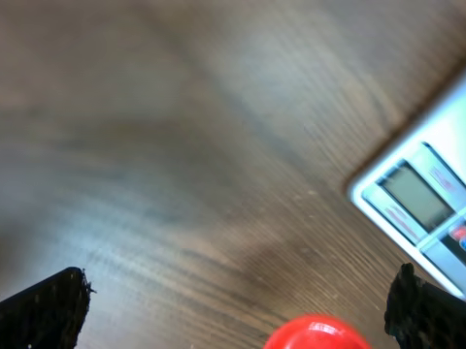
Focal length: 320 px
Input: Q: in the gripper frame, how should the end effector translate to align with the small red plastic scoop?
Output: 38 millimeters to the right, 75 millimeters down
